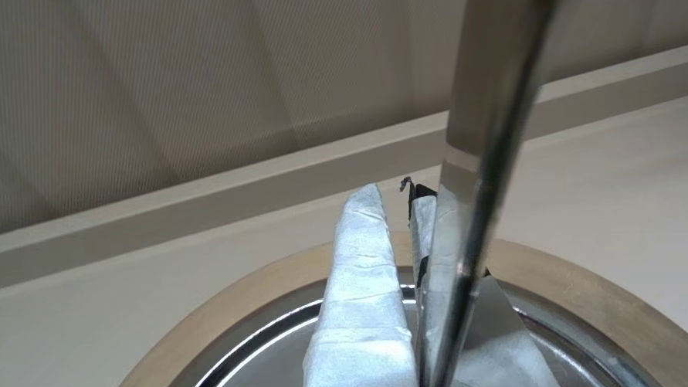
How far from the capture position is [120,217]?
0.278m

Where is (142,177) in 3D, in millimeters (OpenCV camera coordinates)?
(-118, -9, 298)

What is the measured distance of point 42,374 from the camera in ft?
0.799

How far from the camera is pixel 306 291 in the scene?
0.248 m

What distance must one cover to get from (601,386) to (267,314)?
152mm

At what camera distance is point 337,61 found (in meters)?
0.274

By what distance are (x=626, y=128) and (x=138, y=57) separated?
0.903 feet

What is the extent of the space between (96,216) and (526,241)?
0.769 feet

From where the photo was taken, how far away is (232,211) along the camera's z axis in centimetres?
29.0

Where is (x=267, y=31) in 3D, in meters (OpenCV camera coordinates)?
(-0.038, -0.080, 0.255)

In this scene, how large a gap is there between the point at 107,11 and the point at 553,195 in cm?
24.0

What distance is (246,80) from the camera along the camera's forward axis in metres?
0.271

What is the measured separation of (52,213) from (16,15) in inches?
4.76

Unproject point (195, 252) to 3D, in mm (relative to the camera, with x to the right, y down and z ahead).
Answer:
(-85, 34, 288)

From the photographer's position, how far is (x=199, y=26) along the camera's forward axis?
9.69 inches

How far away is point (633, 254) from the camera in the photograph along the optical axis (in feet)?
0.790

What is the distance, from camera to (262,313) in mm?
244

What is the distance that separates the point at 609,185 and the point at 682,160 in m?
0.047
